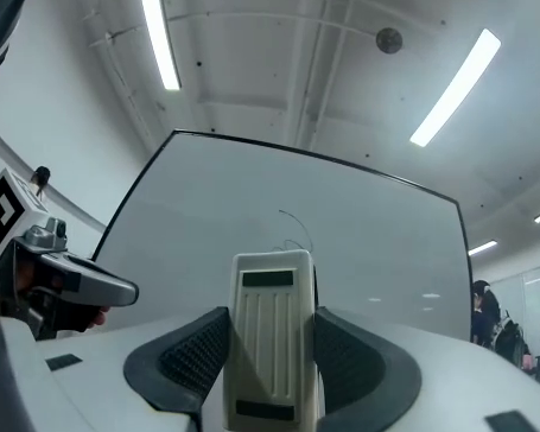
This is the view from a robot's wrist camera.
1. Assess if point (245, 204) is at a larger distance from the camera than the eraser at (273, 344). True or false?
True.
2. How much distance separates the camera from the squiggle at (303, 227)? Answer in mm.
483
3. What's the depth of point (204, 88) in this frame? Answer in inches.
81.4
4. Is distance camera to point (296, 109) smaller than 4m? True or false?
True.
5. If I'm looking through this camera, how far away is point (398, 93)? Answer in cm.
161.8
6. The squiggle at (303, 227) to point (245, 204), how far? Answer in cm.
17.7
